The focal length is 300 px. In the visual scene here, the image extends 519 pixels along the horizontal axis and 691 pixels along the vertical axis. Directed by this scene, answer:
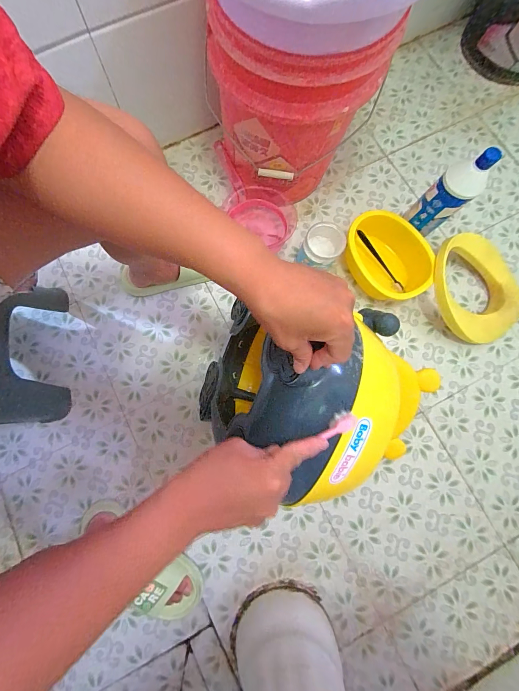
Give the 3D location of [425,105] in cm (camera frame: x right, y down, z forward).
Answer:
(46.2, -69.0, 85.6)

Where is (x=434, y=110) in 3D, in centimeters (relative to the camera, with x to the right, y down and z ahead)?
(48.6, -67.3, 85.8)

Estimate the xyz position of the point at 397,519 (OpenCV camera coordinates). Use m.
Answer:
(0.287, 0.369, 0.715)

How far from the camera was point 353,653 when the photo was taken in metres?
0.680

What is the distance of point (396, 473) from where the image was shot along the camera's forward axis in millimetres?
725

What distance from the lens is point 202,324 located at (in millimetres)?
713

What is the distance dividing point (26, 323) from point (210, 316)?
1.492 feet

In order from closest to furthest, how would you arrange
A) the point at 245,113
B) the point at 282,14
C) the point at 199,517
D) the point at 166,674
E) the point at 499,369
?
the point at 199,517, the point at 282,14, the point at 245,113, the point at 166,674, the point at 499,369

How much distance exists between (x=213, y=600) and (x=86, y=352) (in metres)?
0.594

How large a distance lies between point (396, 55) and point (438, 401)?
977 millimetres

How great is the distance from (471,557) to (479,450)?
0.726ft

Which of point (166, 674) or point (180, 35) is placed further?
point (166, 674)

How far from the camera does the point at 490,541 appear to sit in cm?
73.4

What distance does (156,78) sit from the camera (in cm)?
64.5

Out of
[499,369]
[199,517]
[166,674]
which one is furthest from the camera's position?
[499,369]

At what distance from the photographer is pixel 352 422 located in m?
0.333

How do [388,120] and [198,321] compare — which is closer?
[198,321]

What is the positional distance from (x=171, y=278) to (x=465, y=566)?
88.8 cm

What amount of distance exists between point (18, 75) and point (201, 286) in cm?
57.0

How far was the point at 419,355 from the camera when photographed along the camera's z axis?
76.2cm

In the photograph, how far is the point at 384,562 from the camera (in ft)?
2.309

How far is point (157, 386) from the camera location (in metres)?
0.688

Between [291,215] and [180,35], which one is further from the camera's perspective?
[291,215]
